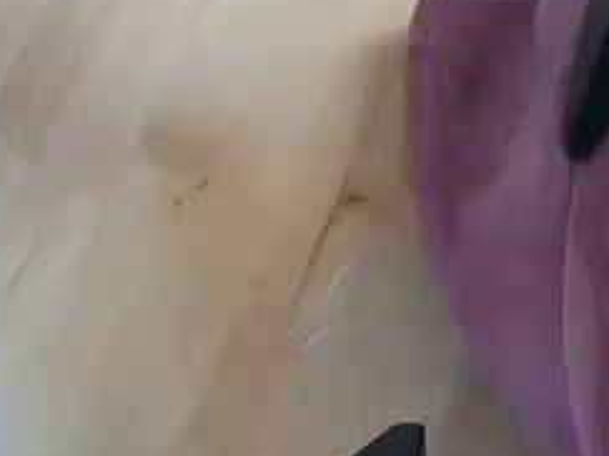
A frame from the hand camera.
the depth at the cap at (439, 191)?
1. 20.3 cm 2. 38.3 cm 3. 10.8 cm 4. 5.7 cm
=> 1. 20.3 cm
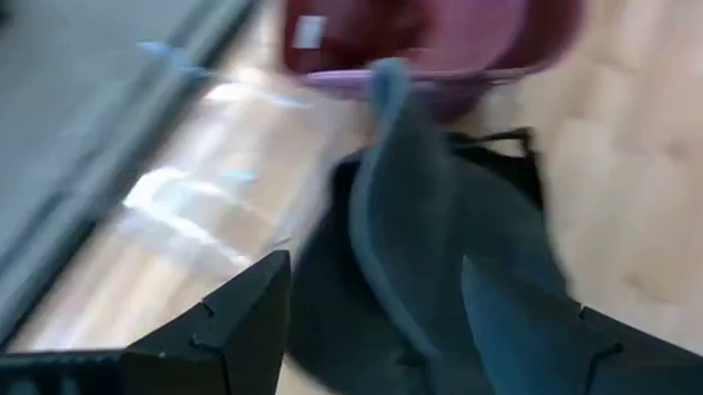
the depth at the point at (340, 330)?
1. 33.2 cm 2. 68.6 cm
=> 1. 33.2 cm
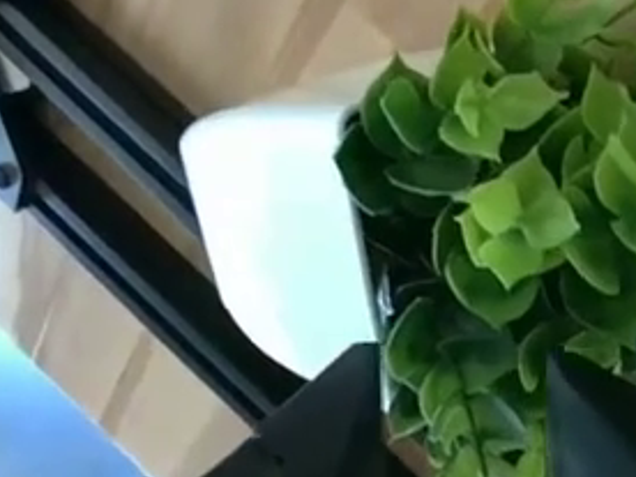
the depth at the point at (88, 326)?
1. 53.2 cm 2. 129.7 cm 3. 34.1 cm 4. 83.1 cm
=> 3. 34.1 cm
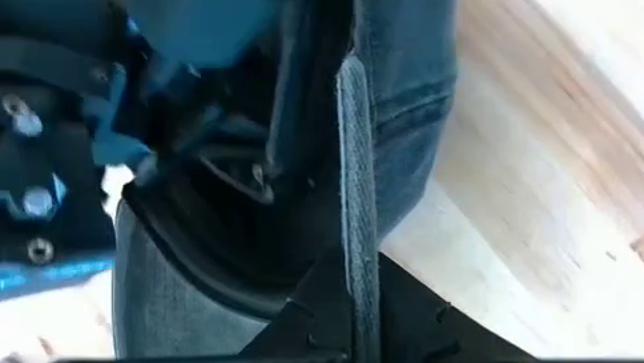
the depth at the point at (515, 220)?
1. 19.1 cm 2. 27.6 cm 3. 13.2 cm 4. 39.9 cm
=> 1. 19.1 cm
